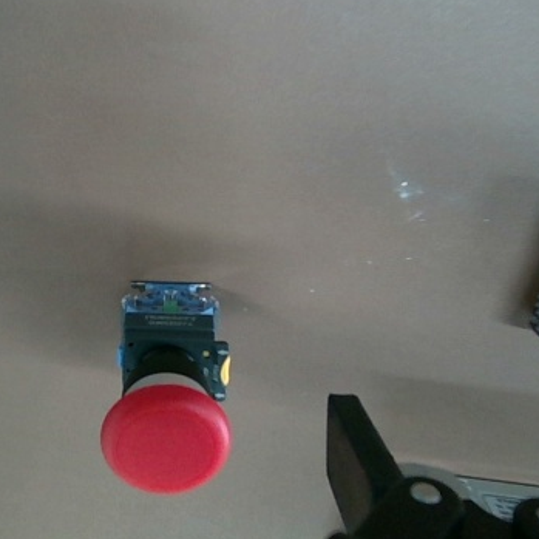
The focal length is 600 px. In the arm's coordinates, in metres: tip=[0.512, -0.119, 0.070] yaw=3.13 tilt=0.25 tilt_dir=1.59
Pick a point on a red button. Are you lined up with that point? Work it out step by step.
Red button: at (164, 433)
Going straight down, the gripper lands at: (155, 386)
Gap right in the picture ≈ 0.002 m
Gap up in the picture ≈ -0.012 m
Picture right, in the arm's axes = (cos(yaw), sin(yaw)) = (cos(3.13), sin(3.13)) = (-1.000, 0.012)
Picture up, in the arm's axes = (-sin(yaw), cos(yaw)) = (-0.012, -1.000)
Move = gap right × picture right + gap up × picture up = 0.002 × (-1.000, 0.012) + (-0.012) × (-0.012, -1.000) = (-0.002, 0.012) m
New position = tip + move = (0.512, -0.119) + (-0.002, 0.012) = (0.510, -0.107) m
Length of the move = √((-0.002)² + 0.012²) = 0.012 m
Lined up (within 0.02 m)? 0.012 < 0.02, so yes
